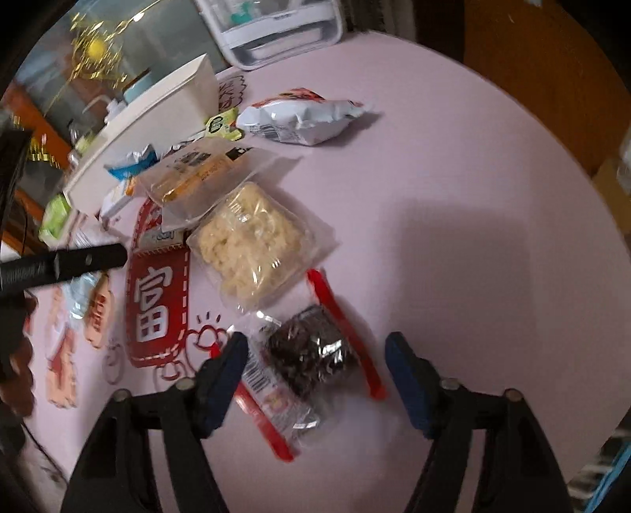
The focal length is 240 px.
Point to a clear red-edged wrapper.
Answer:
[308,355]

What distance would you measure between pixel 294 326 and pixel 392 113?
0.226 m

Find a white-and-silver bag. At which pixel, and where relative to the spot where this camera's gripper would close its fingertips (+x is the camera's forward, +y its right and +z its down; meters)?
(303, 115), offset (0.025, -0.011, -0.154)

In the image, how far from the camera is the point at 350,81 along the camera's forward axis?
24.8 cm

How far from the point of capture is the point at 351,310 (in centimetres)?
13.6

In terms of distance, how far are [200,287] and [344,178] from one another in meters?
0.137

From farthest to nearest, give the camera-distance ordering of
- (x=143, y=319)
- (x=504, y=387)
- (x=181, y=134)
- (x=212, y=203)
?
1. (x=181, y=134)
2. (x=143, y=319)
3. (x=212, y=203)
4. (x=504, y=387)

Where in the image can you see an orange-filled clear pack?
[196,173]

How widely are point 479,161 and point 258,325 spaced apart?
21.7cm

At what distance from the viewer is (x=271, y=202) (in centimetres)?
14.6

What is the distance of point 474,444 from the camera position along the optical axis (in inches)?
3.50

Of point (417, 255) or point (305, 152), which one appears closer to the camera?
point (417, 255)

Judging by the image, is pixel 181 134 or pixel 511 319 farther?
pixel 181 134

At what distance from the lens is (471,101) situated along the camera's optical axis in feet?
0.628

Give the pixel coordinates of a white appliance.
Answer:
[275, 28]

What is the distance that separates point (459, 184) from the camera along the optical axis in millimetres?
152

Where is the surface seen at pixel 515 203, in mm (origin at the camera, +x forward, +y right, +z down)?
(135, 155, -53)

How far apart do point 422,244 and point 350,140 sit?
0.119 m

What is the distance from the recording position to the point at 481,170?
15.2 cm

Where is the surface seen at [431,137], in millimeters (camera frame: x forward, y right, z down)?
(176, 104, -121)

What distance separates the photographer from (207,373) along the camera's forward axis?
80mm

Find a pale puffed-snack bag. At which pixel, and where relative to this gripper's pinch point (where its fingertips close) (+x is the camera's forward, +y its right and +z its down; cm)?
(252, 240), offset (0.5, -3.8, -5.4)
